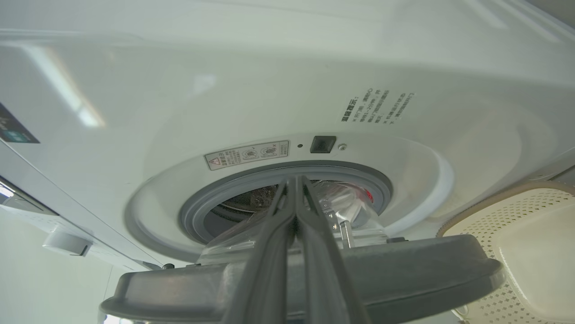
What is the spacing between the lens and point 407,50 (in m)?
0.136

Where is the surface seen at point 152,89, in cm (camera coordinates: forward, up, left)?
(14.4, 5.7, 8.7)

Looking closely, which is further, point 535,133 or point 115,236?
point 115,236

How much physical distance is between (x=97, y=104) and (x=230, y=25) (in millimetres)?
107

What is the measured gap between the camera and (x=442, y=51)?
139 millimetres

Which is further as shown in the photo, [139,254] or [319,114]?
[139,254]

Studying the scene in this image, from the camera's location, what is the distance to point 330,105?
16.6 centimetres

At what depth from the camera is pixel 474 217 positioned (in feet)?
1.254

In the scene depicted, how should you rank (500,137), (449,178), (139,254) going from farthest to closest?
(139,254) > (449,178) > (500,137)

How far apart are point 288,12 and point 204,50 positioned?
0.051 meters

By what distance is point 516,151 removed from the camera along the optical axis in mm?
242

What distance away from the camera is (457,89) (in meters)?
0.164

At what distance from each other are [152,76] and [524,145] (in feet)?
1.176

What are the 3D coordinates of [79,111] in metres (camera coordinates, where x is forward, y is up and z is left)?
(0.150, 0.045, 0.142)

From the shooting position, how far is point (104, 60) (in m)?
0.125

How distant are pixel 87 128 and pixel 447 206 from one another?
45.9 centimetres

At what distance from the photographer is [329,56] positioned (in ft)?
0.445

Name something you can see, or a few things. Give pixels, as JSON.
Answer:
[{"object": "drum", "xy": [262, 198]}, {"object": "door", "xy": [404, 265]}]
